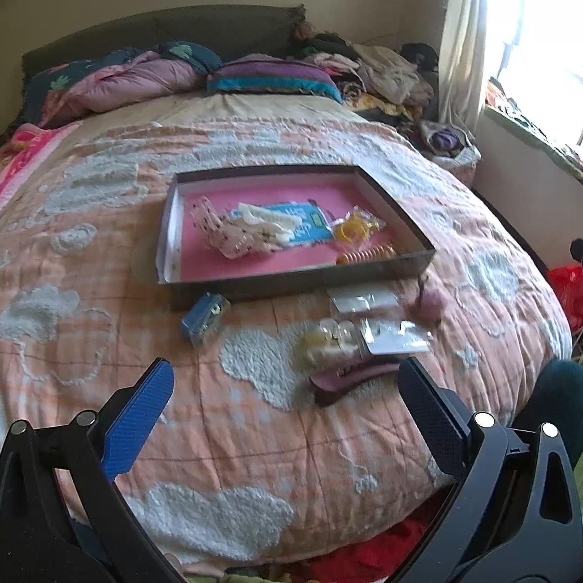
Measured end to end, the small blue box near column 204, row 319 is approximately 4.7cm.
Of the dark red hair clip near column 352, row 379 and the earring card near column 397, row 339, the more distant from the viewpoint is the earring card.
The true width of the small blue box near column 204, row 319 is 2.3cm.
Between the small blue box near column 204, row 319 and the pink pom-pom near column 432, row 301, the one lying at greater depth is the pink pom-pom.
